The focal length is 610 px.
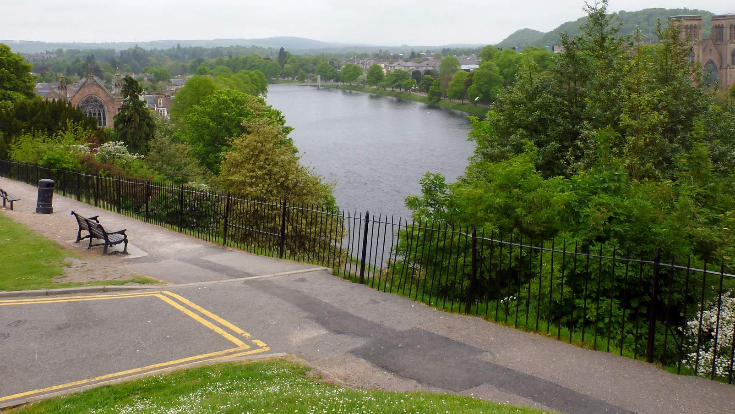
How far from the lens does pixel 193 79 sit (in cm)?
7241

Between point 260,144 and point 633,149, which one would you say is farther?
point 260,144

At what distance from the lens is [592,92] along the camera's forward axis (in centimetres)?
2123

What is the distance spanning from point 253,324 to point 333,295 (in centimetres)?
194

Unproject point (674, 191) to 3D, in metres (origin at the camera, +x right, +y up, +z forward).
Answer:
(6.84, 0.34, 13.81)

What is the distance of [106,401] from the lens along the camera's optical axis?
7060 millimetres

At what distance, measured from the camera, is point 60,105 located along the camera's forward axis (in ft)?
136

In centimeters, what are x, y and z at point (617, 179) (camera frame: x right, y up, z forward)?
(485, 53, 1196)

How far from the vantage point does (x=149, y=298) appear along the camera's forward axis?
1107 cm

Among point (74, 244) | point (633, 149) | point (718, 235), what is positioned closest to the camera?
point (718, 235)

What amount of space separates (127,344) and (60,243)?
7.83 m

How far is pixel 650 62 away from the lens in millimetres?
20894

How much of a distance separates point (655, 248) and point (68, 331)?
29.4 feet

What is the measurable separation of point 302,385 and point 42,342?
4.43m

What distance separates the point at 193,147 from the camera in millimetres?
50993

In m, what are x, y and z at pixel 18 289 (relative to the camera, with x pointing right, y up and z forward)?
(-6.63, -1.58, 11.24)

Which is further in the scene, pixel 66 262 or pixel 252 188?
pixel 252 188

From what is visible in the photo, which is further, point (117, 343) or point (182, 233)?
point (182, 233)

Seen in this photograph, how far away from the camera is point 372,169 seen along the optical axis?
59.1 metres

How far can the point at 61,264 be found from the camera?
13167mm

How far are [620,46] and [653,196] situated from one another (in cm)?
1381

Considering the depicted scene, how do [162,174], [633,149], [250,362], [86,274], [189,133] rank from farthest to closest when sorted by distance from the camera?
[189,133] > [162,174] > [633,149] > [86,274] > [250,362]

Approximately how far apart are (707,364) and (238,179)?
21.8 meters
